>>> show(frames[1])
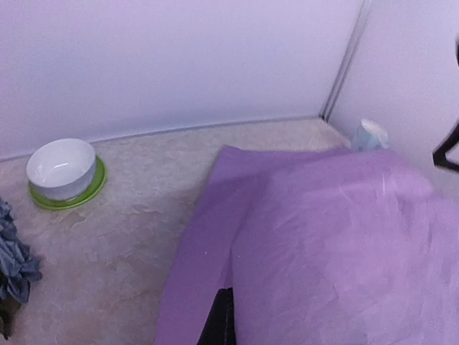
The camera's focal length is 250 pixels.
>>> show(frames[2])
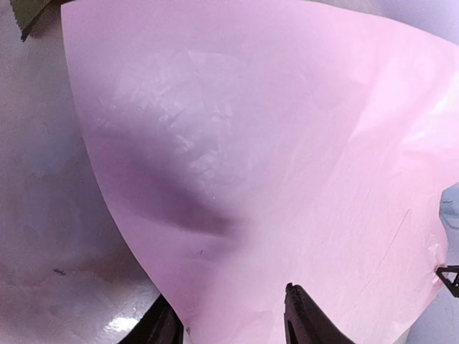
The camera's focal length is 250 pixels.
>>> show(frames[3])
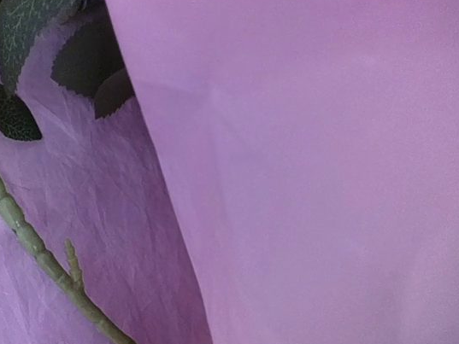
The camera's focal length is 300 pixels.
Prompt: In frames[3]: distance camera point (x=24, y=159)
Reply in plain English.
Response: 3.3 inches from the camera.

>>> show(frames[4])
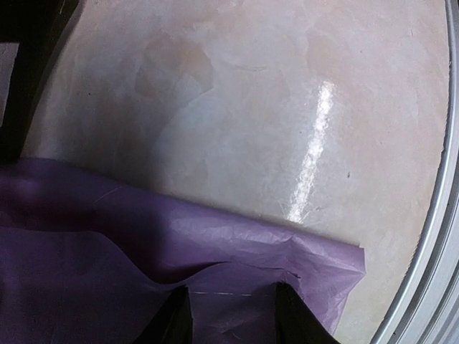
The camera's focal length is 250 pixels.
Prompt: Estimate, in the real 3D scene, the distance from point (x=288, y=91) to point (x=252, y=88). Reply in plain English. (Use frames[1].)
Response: Around 5.4 inches, point to point.

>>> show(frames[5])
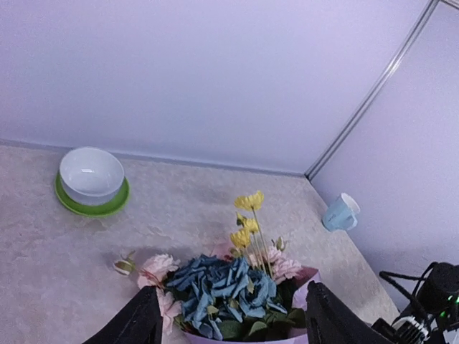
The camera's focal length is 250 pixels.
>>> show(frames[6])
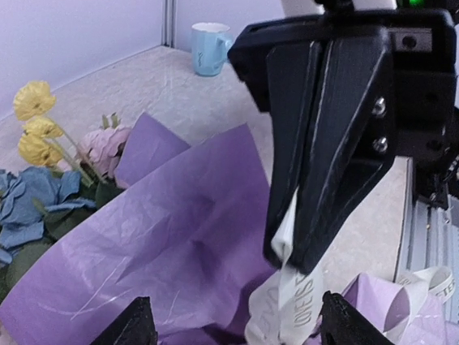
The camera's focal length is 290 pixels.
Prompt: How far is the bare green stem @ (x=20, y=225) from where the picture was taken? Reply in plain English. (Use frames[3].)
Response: It's about 2.7 inches away.

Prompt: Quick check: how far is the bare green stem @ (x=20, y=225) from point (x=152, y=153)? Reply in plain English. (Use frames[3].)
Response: 2.3 inches or so.

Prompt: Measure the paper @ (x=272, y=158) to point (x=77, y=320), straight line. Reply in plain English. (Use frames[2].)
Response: Roughly 4.9 inches.

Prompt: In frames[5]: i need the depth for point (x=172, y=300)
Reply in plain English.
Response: 11.9 inches from the camera.

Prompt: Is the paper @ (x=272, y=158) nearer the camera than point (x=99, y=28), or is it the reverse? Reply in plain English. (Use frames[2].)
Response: Point (x=99, y=28) is the nearer one.

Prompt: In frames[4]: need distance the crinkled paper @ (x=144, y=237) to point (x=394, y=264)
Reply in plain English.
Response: Looks like 4.4 inches.

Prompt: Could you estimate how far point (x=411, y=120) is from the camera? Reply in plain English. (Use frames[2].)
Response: That's 7.1 inches.

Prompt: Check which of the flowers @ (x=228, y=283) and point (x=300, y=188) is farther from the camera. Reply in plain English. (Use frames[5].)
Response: point (x=300, y=188)

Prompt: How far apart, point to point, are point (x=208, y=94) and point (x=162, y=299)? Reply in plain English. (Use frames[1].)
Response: I'd say 18.3 inches.

